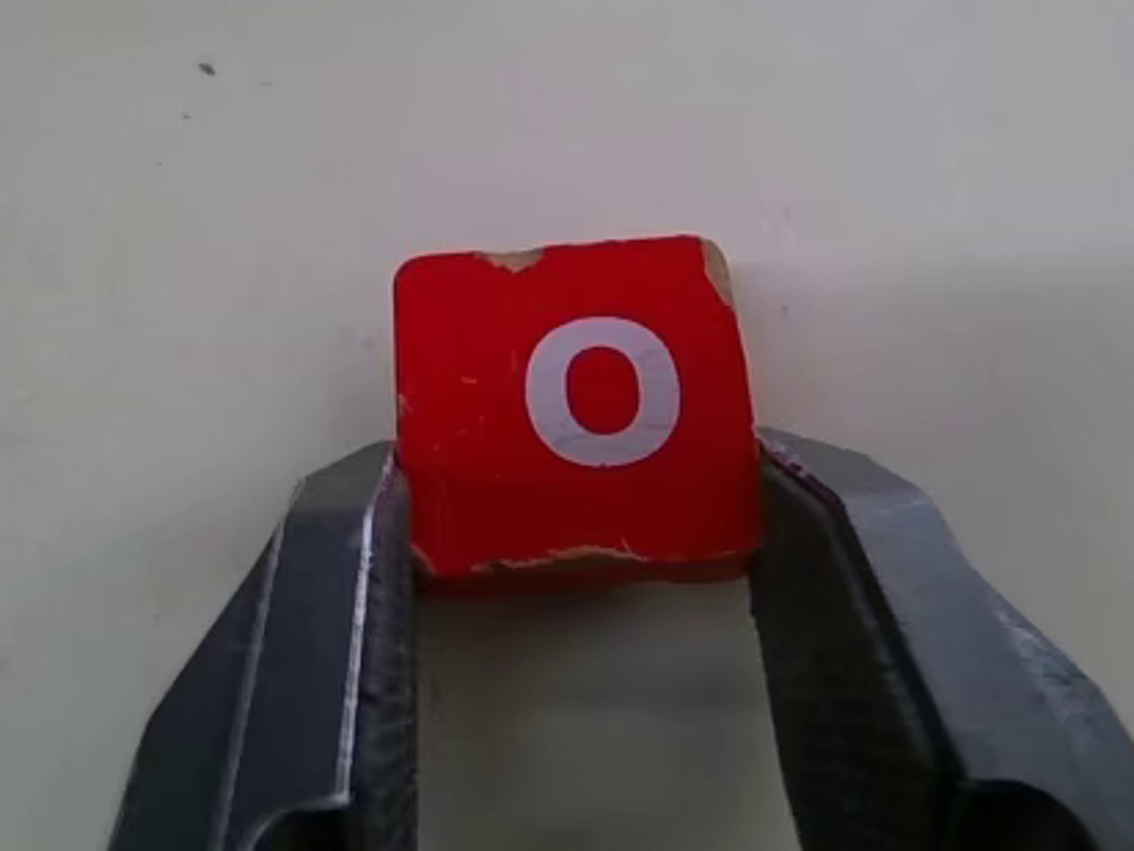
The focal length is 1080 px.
How wide should I open the fingers to get around the red letter block? Roughly 0.031 metres.
Camera distance of the red letter block? Roughly 0.095 metres.
